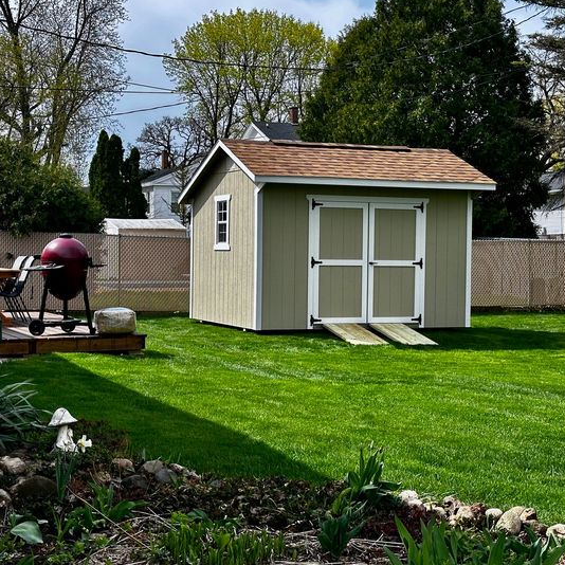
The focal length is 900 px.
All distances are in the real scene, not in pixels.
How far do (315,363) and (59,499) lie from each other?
6.78 metres

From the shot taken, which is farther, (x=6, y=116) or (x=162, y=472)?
(x=6, y=116)

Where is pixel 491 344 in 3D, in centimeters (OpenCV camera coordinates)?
(308, 91, 1330)

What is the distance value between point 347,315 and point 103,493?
10.4 m

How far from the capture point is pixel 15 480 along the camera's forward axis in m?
4.22

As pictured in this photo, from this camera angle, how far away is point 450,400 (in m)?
7.99

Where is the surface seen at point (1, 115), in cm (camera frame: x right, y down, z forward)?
(-848, -503, 2719)

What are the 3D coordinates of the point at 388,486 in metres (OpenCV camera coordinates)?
(0.48, 0.92, 4.07)

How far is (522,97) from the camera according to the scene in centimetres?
2818

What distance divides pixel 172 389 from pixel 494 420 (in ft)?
9.60

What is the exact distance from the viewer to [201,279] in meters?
16.4

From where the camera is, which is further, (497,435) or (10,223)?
(10,223)

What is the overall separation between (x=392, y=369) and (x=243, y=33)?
110 ft

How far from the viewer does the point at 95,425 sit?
5546mm

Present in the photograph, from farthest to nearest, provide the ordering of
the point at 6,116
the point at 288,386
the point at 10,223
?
the point at 6,116, the point at 10,223, the point at 288,386

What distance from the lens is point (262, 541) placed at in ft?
11.4

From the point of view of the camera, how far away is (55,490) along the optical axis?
4.08 metres

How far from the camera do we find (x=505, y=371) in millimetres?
10165

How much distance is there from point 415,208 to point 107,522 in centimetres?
1124

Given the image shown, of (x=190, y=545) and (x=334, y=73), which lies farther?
(x=334, y=73)

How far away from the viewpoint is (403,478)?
513 centimetres

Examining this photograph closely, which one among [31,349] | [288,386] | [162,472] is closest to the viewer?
[162,472]

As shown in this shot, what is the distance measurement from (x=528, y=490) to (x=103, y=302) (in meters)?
13.8
